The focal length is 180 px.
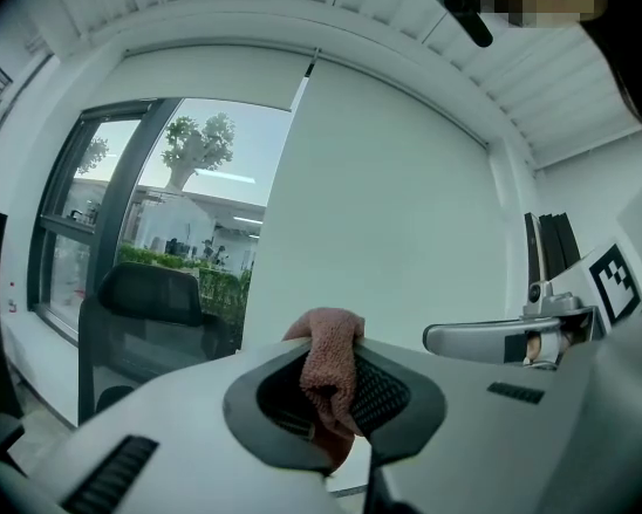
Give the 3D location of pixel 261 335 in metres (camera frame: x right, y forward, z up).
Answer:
(-0.236, 0.657, -0.313)

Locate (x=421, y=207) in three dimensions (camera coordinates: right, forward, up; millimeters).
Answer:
(555, 878, 272)

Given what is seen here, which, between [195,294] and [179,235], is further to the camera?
[179,235]

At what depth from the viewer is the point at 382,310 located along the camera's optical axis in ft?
2.518

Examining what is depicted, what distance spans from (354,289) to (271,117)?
3.259 feet

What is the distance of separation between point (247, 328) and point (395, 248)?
29.32 inches

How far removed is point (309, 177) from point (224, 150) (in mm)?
498

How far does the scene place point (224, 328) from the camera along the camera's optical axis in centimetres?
55.9

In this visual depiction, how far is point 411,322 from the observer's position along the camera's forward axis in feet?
2.601

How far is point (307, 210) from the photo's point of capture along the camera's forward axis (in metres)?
0.740

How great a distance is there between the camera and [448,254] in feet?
2.933

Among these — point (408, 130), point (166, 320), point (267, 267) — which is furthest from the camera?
point (408, 130)

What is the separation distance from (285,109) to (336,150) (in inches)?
14.72

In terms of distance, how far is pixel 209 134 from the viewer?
755mm

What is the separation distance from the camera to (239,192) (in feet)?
2.636

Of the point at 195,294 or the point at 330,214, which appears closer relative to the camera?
the point at 195,294

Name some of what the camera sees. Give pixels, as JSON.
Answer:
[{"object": "cloth", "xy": [333, 372]}]

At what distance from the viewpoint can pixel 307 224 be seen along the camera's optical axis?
2.413ft
